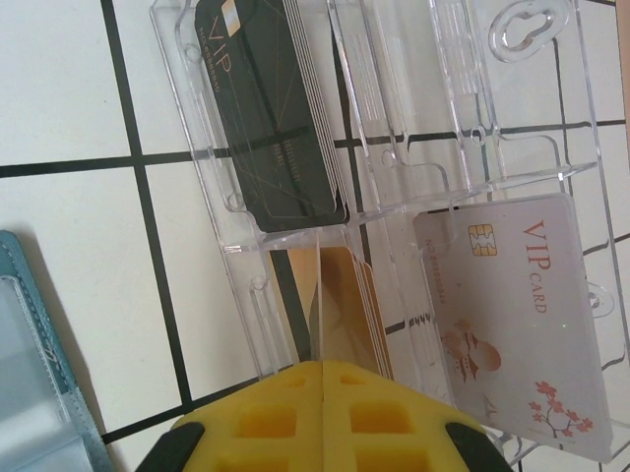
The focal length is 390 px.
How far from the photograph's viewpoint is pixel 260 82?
0.135m

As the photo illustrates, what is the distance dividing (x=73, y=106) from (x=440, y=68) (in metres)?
0.190

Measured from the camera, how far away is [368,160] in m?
0.200

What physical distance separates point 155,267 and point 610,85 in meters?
0.385

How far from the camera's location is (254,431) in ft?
0.235

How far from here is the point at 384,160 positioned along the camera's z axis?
20.5cm

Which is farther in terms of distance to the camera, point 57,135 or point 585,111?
point 585,111

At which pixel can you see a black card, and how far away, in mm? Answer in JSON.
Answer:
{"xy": [266, 119], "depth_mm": 139}

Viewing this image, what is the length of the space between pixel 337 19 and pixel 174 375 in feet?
0.590

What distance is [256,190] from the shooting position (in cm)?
15.8

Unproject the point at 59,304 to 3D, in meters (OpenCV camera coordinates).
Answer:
(-0.089, 0.022, 0.134)

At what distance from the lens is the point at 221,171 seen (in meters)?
0.163

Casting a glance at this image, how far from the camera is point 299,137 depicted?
12.8 centimetres

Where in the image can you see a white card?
(512, 315)

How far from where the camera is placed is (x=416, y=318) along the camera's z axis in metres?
0.215

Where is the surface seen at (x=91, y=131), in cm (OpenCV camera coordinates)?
(-8.1, -3.9, 13.9)

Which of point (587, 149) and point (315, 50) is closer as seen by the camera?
point (315, 50)

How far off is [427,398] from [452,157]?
18.8 cm
